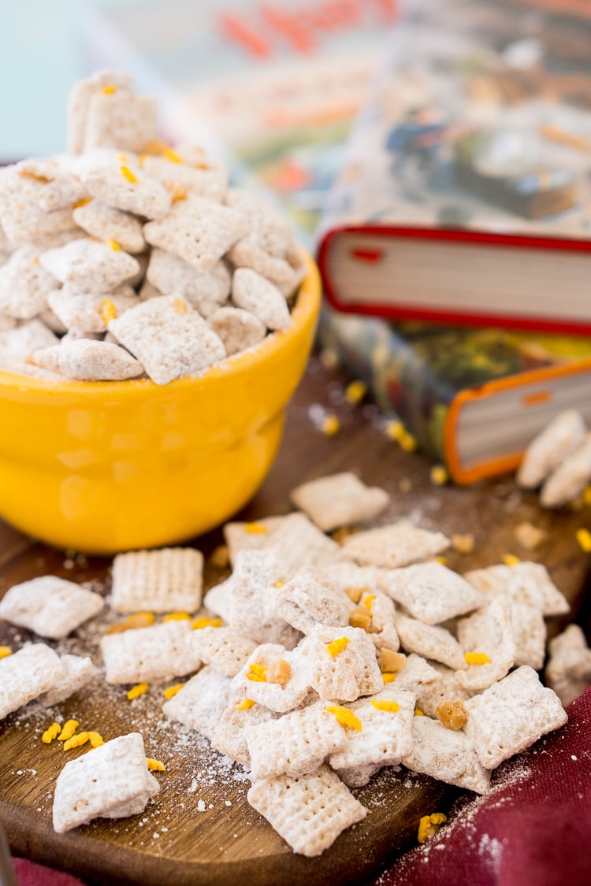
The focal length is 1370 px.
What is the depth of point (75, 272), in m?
0.34
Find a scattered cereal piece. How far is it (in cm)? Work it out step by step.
Pixel: (306, 809)
Edges: (248, 798), (364, 817)
Size in the image = sqrt((364 - 248)^2 + (817 - 798)^2) = 118 px
Physical size: about 2.6 cm
Depth = focal length * physical size / size in the image = 1370 * 2.6 / 118 = 30.2 cm
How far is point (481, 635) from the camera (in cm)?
34.8
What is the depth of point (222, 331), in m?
0.35
